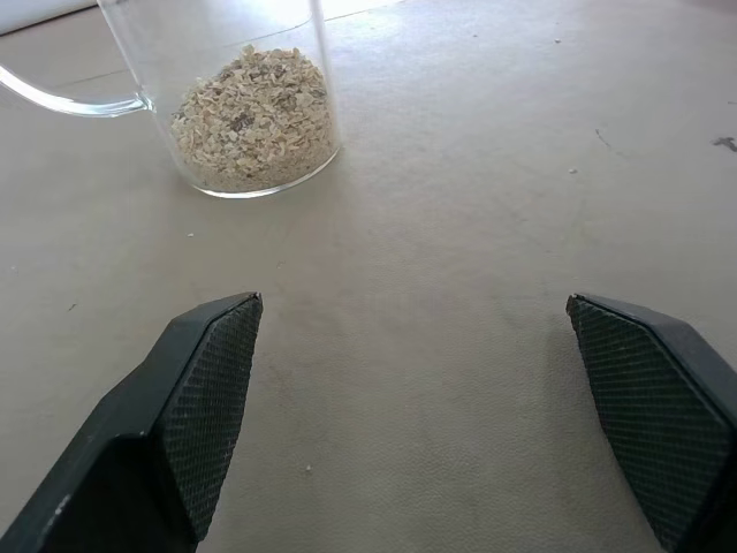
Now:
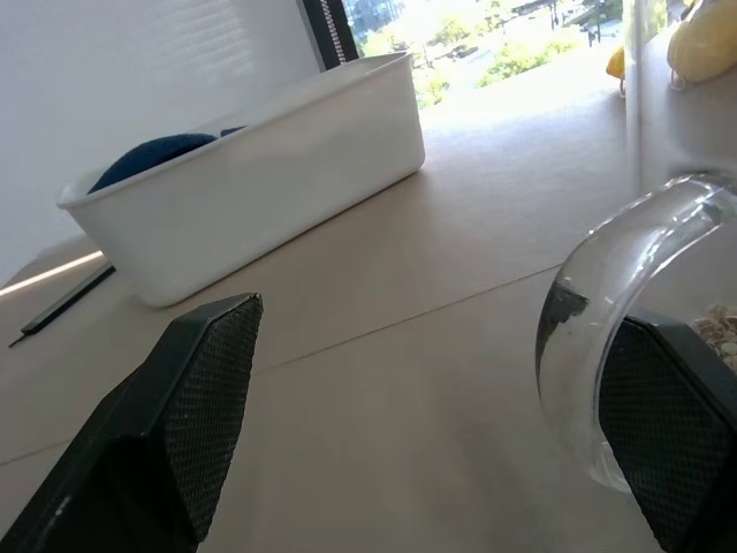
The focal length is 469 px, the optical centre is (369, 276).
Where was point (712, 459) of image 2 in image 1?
on the gripper
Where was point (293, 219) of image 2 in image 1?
out of view
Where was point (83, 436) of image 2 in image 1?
on the gripper
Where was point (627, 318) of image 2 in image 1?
on the gripper
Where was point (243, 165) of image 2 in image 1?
out of view
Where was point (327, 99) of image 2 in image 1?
out of view
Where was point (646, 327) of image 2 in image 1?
on the gripper
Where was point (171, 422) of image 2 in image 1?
on the gripper
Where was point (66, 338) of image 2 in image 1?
out of view
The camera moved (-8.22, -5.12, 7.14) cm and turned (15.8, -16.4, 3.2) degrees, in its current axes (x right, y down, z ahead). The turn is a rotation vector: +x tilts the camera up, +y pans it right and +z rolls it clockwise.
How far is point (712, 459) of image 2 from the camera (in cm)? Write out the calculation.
In image 1: it moves with the camera, so can't triangulate
Depth: about 6.1 cm
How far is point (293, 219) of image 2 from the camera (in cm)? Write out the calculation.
In image 1: out of view, so can't triangulate
Depth: about 29.8 cm
